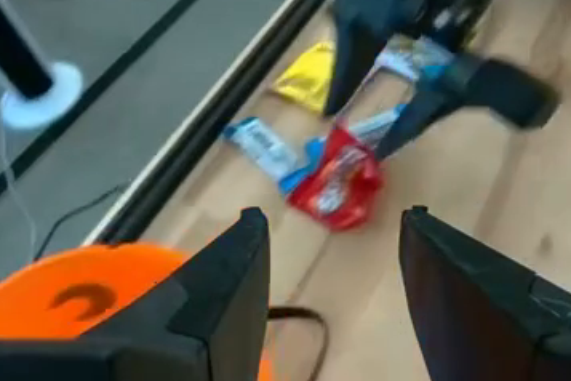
<question>What is the forward (approach-axis) distance from the jaw tips to the black rail @ (203, 122)? Round it. Don't use digits.</question>
<answer>thirty-four centimetres</answer>
<question>Checking alignment with the black rail @ (203, 122): does the arm go left or right?</question>
<answer>left</answer>
<question>How much space is there between your fingertips and the yellow packet @ (309, 77)? Round it. Don't use digits.</question>
<answer>thirty-eight centimetres</answer>
